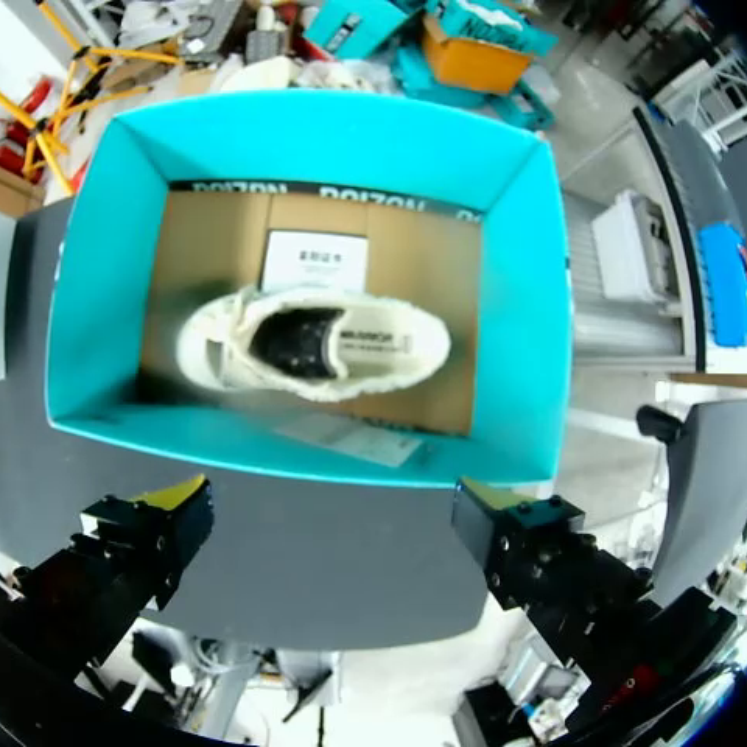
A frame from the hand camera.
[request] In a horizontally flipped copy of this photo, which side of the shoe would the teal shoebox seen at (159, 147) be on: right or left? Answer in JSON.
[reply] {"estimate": "right"}
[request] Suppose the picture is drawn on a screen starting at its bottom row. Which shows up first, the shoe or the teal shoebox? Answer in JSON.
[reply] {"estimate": "the shoe"}
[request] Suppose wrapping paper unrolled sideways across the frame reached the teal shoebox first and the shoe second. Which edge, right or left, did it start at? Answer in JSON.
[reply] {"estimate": "left"}
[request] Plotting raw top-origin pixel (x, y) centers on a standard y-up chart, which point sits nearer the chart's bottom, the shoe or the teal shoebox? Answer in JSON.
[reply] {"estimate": "the teal shoebox"}
